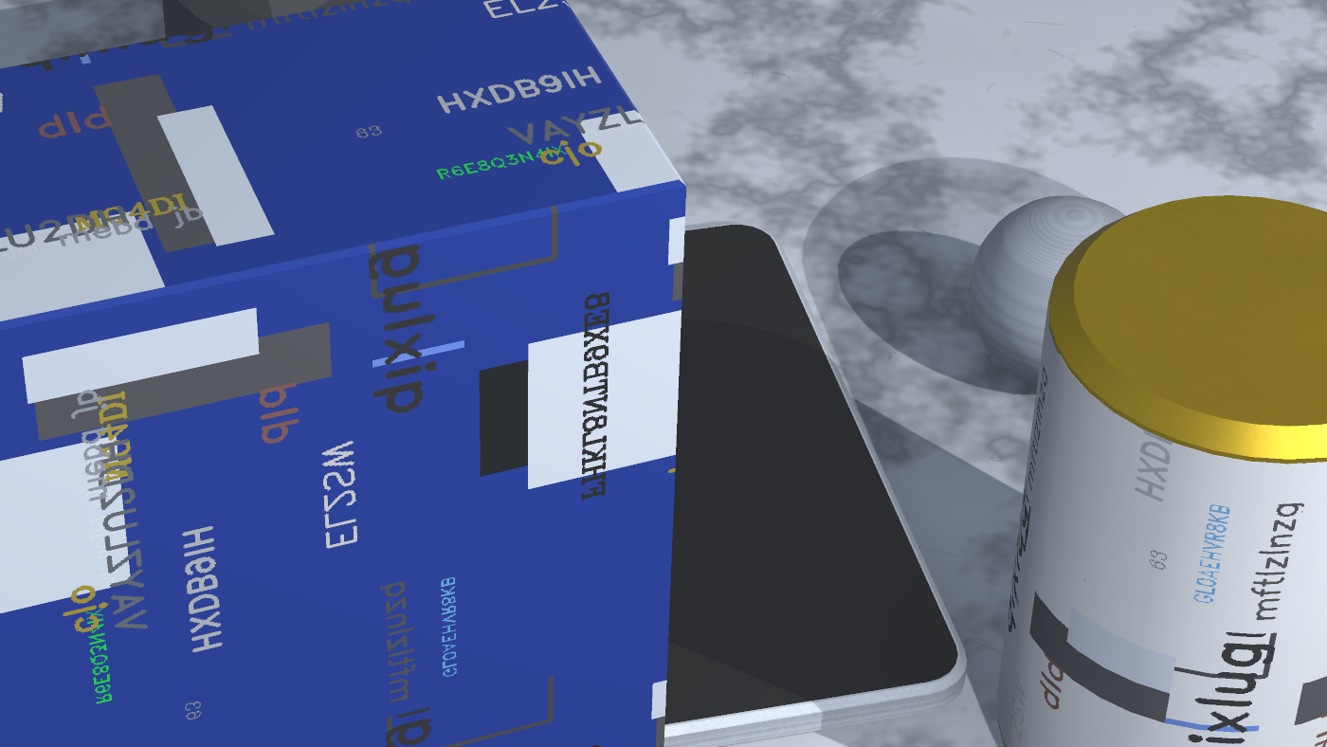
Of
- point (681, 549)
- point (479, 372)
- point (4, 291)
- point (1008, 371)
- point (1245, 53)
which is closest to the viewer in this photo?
point (4, 291)

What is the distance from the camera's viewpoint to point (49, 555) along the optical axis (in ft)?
1.513

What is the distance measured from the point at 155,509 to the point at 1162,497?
19.7cm

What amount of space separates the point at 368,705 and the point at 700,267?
277 millimetres

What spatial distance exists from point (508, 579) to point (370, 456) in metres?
0.037

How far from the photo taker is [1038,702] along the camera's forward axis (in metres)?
0.635

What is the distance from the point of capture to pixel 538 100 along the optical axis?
476 mm

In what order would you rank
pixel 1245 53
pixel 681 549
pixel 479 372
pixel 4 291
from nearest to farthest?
pixel 4 291
pixel 479 372
pixel 681 549
pixel 1245 53

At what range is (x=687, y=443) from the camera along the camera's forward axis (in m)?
0.717

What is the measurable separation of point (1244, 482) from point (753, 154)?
0.861 ft

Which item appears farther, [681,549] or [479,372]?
[681,549]

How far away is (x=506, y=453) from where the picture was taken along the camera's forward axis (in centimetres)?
48.1

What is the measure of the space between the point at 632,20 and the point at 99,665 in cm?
40.8

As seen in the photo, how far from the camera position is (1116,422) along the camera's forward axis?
58.0 centimetres

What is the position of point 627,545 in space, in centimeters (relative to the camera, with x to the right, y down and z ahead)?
(-0.5, 2.6, 50.2)

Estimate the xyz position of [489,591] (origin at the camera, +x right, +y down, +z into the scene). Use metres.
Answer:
(-0.026, 0.032, 0.497)

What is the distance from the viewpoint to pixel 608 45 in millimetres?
847

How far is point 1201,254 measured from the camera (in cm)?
60.6

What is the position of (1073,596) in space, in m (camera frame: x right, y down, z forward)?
(0.075, 0.041, 0.611)

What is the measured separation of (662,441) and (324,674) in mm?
61

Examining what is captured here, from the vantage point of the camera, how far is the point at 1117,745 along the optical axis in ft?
2.041

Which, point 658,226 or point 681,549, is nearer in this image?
point 658,226
